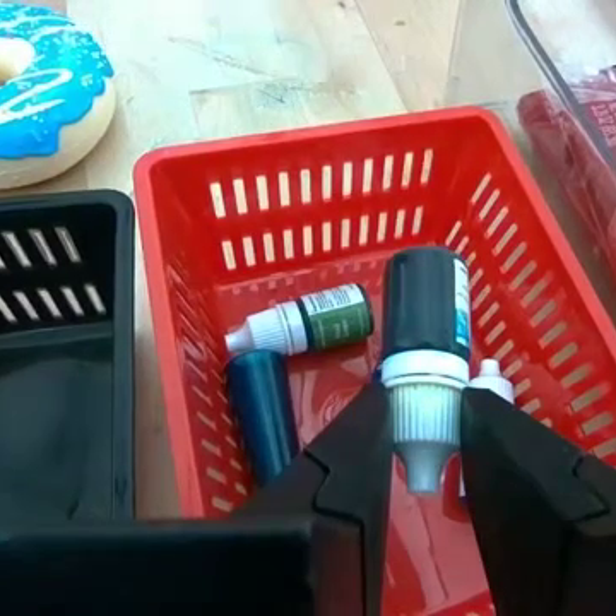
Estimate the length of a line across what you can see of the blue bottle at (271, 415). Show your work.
True span ≈ 1.7 cm
Opposite edges: (237, 421), (291, 413)
Span in the image = √((291 − 237)² + (421 − 413)²) = 55 px
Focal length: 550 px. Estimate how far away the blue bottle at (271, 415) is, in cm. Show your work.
Depth = focal length × true span ÷ span in the image = 550 × 1.7 ÷ 55 = 17.0 cm
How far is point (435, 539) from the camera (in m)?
0.172
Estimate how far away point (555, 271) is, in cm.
16.4
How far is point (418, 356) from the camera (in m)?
0.110
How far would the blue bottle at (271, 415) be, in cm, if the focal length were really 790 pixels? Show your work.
Depth = focal length × true span ÷ span in the image = 790 × 1.7 ÷ 55 = 24.4 cm
